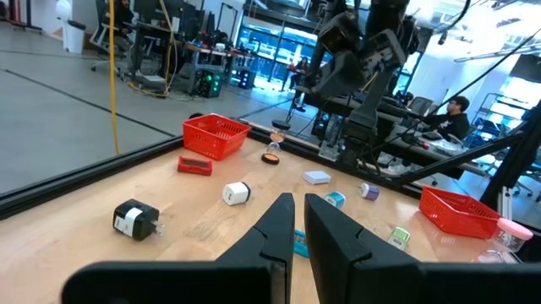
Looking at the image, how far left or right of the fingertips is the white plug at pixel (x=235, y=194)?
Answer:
The lateral move that lines the hand up with the white plug at pixel (x=235, y=194) is 7.0 centimeters to the left.
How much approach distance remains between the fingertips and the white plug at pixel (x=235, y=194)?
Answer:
In the pointing direction, the distance still to close between the jaws and the white plug at pixel (x=235, y=194) is 28.7 centimeters.
